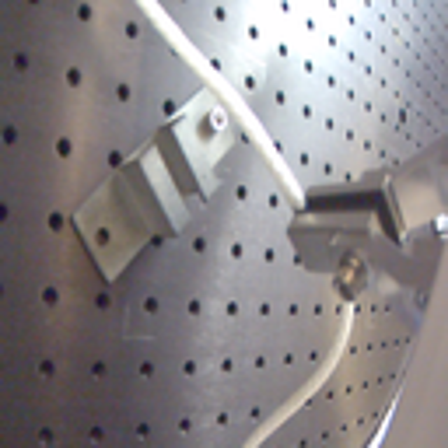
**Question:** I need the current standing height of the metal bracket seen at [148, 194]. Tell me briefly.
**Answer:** The metal bracket seen at [148, 194] stands 2.8 cm high.

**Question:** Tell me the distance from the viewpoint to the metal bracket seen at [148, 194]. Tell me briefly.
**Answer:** The estimated depth of the metal bracket seen at [148, 194] from the camera is 15.1 cm.

